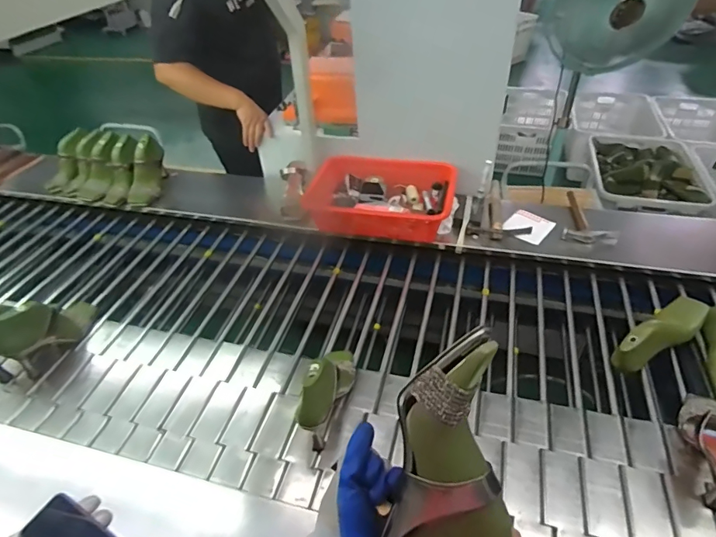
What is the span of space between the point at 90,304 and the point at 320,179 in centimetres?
74.0

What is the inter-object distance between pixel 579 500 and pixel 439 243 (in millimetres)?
678

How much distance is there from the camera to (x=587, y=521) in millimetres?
703

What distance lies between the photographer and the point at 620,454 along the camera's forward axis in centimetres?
78.4

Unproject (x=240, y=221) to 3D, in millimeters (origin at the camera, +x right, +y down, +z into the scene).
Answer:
(-367, -146, 1370)

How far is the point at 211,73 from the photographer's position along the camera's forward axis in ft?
5.24

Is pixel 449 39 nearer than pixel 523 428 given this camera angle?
No

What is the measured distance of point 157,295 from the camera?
1.25 m

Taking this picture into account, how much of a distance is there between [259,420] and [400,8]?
1095mm

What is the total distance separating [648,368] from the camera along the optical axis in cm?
90.2

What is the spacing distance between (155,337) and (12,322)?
0.29 meters

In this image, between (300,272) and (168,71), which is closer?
(300,272)

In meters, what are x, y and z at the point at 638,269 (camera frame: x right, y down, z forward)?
(0.719, 0.003, 1.128)

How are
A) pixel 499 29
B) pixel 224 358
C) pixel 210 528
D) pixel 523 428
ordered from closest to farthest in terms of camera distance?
1. pixel 210 528
2. pixel 523 428
3. pixel 224 358
4. pixel 499 29

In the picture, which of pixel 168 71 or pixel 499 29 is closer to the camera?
pixel 499 29

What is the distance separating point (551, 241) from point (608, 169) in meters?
1.57

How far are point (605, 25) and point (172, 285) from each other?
1905 mm

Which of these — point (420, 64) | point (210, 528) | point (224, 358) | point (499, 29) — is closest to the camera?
point (210, 528)

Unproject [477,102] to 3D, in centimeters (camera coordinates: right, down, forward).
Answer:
(33.1, -45.9, 122.0)

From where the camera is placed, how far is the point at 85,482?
759mm

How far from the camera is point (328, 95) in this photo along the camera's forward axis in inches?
56.53

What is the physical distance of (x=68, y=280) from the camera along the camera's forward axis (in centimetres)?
131.7

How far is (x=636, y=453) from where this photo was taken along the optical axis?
0.79 meters
